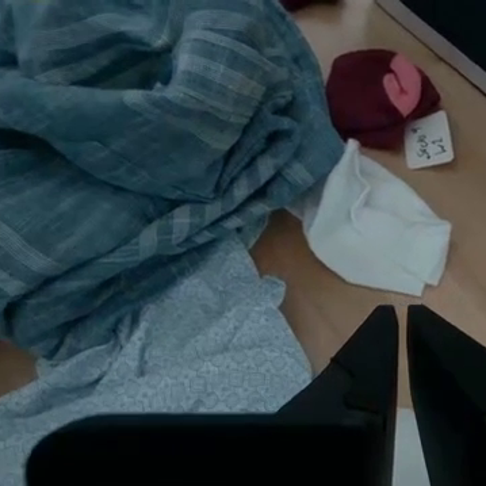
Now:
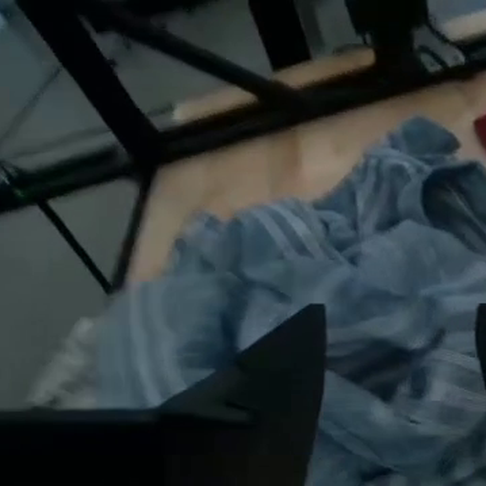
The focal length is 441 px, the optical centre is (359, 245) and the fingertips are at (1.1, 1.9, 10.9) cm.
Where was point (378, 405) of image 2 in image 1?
[129, 92]
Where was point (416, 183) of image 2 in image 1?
out of view
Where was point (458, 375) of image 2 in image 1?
[200, 48]
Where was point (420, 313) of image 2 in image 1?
[159, 14]
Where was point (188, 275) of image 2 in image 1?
out of view
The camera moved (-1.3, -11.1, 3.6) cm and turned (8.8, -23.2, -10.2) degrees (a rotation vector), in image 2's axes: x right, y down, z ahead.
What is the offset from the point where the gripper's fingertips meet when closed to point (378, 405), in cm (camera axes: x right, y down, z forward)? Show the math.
Match in image 1: (129, 92)
Lens distortion: small
Corrected for the turn = (129, 92) rotated by (-8.8, 23.2, 10.2) degrees = (350, 158)
Disparity in y = 158 - 405 = -247 px
Pixels from centre = 158 - 245 = -87 px
Depth = (focal length · move down - pixels from centre · move ahead) / disparity = (441 · (-11.1) - (-87) · 3.6) / (-247) = (-4895.1 - (-313.2)) / (-247) = -4581.9 / (-247) = 18.6 cm
Right of the camera = (x - centre x) · depth / focal length = (378 - 359) · 18.6 / 441 = 0.8 cm
Down from the camera = (y - centre y) · depth / focal length = (405 - 245) · 18.6 / 441 = 6.7 cm
From the fingertips = (right, down, depth) - fingertips = (0.8, 6.7, 18.6) - (1.1, 1.9, 10.9) = (-0.3, 4.8, 7.7) cm
If I closed now, would that point be between the fingertips? no
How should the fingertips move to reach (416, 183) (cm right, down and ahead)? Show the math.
Match in image 1: out of view, so can't triangulate
Depth by eye ≈ 31.6 cm
Right of the camera = (x - centre x) · depth / focal length = (416 - 359) · 31.6 / 441 = 4.1 cm
Down from the camera = (y - centre y) · depth / focal length = (183 - 245) · 31.6 / 441 = -4.4 cm
From the fingertips = (right, down, depth) - fingertips = (4.1, -4.4, 31.6) - (1.1, 1.9, 10.9) = (3.0, -6.3, 20.7) cm
If I closed now, would that point be between the fingertips? no
